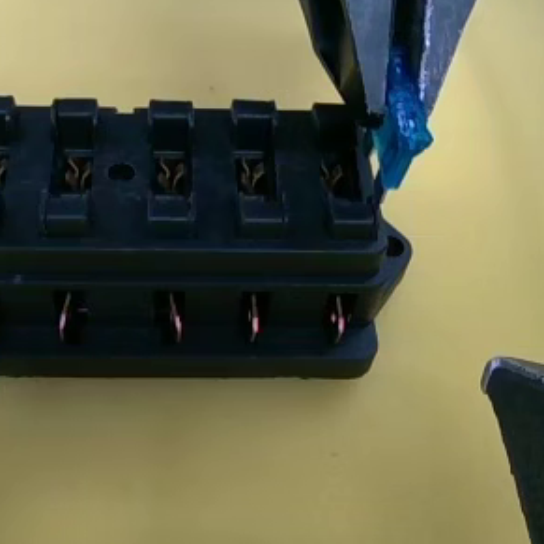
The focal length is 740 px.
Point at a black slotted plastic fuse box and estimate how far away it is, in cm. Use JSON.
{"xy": [77, 236], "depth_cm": 12.3}
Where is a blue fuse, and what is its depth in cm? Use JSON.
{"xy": [404, 137], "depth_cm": 10.7}
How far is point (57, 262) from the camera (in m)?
0.125
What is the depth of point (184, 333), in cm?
13.5
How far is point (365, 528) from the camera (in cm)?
12.5
